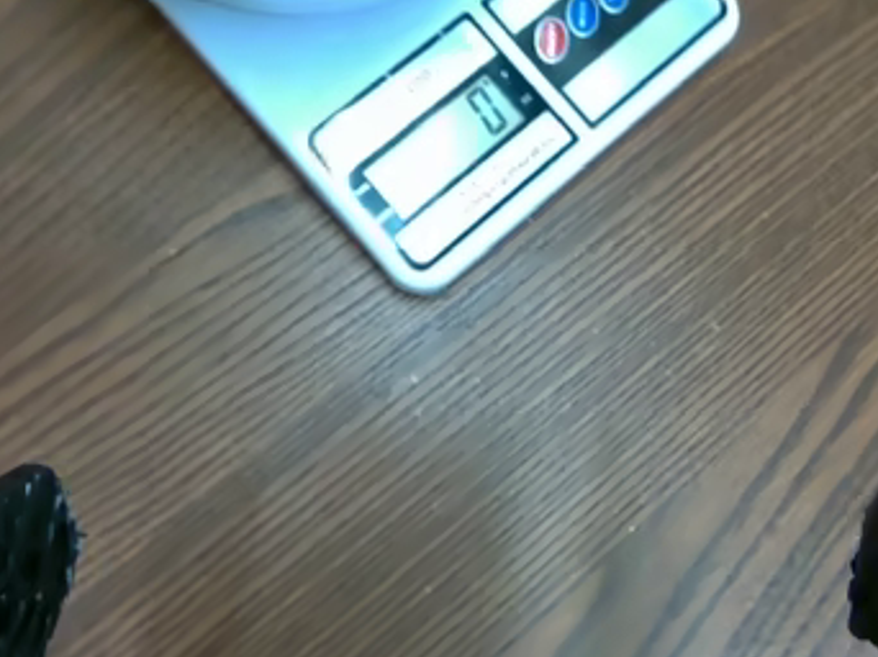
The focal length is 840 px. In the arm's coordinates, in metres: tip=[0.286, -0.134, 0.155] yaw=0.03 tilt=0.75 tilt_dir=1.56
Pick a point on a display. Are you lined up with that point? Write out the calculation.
Display: at (473, 119)
Going straight down, the gripper lands at: (454, 488)
Offset right in the picture ≈ 0.003 m
Offset up in the picture ≈ 0.112 m
Picture right, in the arm's axes = (cos(yaw), sin(yaw)) = (cos(0.03), sin(0.03)) = (1.000, 0.030)
Picture up, in the arm's axes = (-sin(yaw), cos(yaw)) = (-0.030, 1.000)
Move = offset right * picture right + offset up * picture up = 0.003 * (1.000, 0.030) + 0.112 * (-0.030, 1.000) = (0.000, 0.112) m
Target = tip + move = (0.286, -0.134) + (0.000, 0.112) = (0.286, -0.022) m
Length of the move = sqrt(0.000^2 + 0.112^2) = 0.112 m
Lined up (within 0.02 m)? 0.112 >= 0.02, so no
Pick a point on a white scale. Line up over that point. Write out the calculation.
White scale: at (445, 68)
Going straight down, the gripper lands at: (454, 488)
Offset right in the picture ≈ -0.005 m
Offset up in the picture ≈ 0.128 m
Picture right, in the arm's axes = (cos(yaw), sin(yaw)) = (cos(0.03), sin(0.03)) = (1.000, 0.030)
Picture up, in the arm's axes = (-sin(yaw), cos(yaw)) = (-0.030, 1.000)
Move = offset right * picture right + offset up * picture up = -0.005 * (1.000, 0.030) + 0.128 * (-0.030, 1.000) = (-0.009, 0.128) m
Target = tip + move = (0.286, -0.134) + (-0.009, 0.128) = (0.277, -0.006) m
Length of the move = sqrt((-0.009)^2 + 0.128^2) = 0.128 m
Lined up before moving (within 0.02 m)? 0.128 >= 0.02, so no
